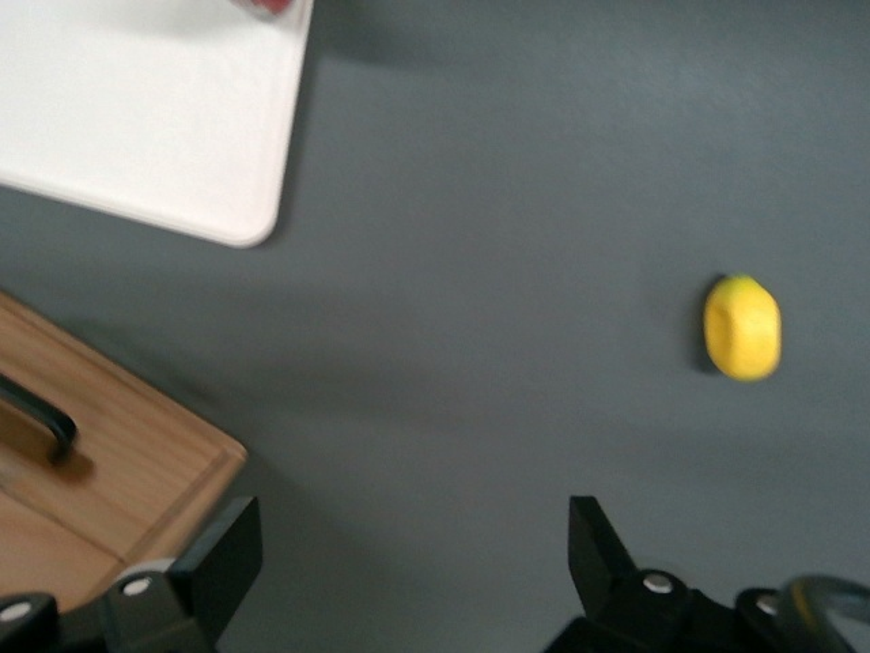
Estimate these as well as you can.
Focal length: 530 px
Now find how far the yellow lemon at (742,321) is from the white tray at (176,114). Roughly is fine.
0.47 meters.
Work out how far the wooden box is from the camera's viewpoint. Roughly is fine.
0.40 meters.
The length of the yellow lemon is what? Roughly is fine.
0.08 meters.
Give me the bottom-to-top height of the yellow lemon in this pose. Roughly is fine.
0.05 meters.
